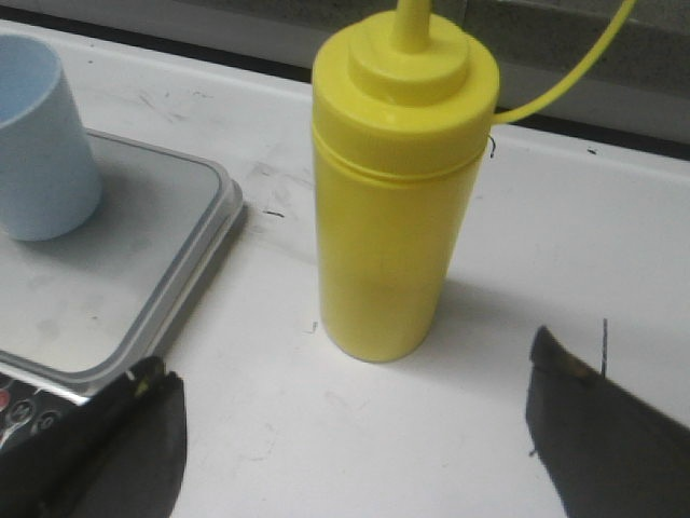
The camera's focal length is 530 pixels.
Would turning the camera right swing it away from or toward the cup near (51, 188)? away from
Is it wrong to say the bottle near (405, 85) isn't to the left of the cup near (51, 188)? no
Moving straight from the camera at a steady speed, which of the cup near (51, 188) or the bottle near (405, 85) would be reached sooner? the bottle
